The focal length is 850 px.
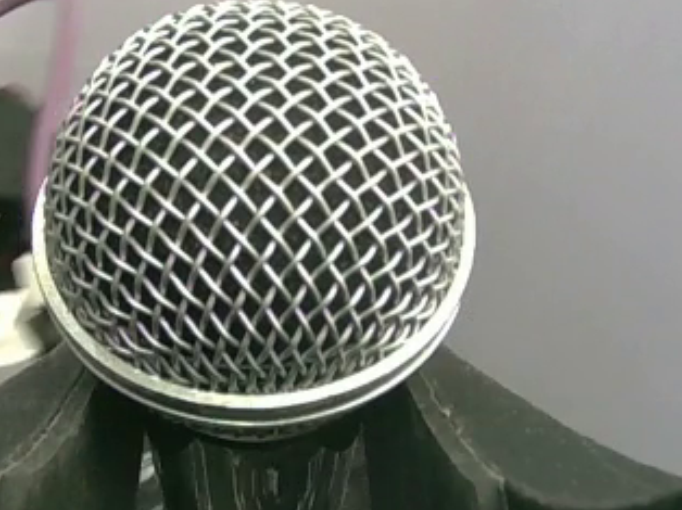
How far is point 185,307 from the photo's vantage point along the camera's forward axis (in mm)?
87

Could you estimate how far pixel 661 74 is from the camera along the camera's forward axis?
2.152 ft

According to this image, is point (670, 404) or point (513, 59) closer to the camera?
point (670, 404)

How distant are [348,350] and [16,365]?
21.2 cm

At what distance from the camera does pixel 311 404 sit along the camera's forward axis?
0.093 metres

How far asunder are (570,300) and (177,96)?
2.319 feet

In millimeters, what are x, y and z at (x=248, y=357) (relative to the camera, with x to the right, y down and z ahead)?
(-10, 11, 89)

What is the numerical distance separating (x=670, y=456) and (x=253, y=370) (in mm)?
681

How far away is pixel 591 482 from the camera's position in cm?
7.1

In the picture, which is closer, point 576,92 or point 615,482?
point 615,482

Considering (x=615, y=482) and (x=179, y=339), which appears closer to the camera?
(x=615, y=482)

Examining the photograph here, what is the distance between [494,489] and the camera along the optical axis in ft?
0.223

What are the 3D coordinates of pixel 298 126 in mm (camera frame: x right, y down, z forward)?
(-4, -13, 87)

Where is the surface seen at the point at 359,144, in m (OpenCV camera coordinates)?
(0.002, -0.012, 0.089)

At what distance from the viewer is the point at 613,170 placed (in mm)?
705

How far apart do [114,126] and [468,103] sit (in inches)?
30.09

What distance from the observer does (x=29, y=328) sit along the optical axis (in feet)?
0.947

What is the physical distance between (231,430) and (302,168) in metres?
0.034

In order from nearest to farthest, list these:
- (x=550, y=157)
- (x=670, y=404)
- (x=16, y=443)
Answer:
(x=16, y=443), (x=670, y=404), (x=550, y=157)

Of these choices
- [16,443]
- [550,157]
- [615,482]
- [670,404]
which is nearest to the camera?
[615,482]

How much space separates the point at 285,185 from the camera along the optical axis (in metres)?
0.085

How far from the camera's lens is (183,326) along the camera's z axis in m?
0.088

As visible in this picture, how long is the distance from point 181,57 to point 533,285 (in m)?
0.729
